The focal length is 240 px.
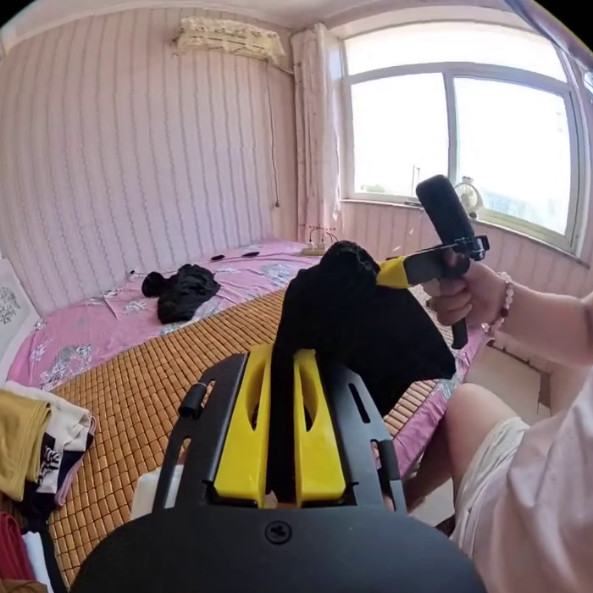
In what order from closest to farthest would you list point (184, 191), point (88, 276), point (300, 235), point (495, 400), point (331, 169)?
point (495, 400) < point (88, 276) < point (184, 191) < point (331, 169) < point (300, 235)

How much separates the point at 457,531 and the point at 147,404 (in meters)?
0.787

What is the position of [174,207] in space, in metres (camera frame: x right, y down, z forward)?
(-1.043, -0.817, 1.904)

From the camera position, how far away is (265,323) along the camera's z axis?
97.7 centimetres

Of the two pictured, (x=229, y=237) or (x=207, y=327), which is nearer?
(x=207, y=327)

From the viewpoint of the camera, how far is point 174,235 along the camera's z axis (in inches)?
78.04

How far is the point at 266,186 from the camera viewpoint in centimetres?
244.8

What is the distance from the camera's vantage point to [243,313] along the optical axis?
107.2 cm

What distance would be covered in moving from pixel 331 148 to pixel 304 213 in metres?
0.779

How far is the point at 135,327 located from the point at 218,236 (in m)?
1.455

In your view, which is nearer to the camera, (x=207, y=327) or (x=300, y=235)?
(x=207, y=327)

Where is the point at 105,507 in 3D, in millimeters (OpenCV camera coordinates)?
(-421, 429, 269)

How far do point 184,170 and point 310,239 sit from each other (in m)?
1.485

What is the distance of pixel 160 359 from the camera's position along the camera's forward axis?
76.8 cm

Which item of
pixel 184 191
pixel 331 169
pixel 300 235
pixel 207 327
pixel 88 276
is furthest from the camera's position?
pixel 300 235

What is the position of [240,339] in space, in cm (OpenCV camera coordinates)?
(-21.4, 15.8, 87.9)

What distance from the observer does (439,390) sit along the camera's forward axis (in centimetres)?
60.9

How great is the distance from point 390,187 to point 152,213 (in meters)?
2.215

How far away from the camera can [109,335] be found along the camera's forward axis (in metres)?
0.964

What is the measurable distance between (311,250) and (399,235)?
2.784 ft

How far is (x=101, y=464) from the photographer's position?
36.7 centimetres

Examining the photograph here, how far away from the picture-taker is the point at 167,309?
1.062 m

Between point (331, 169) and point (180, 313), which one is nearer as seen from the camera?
point (180, 313)
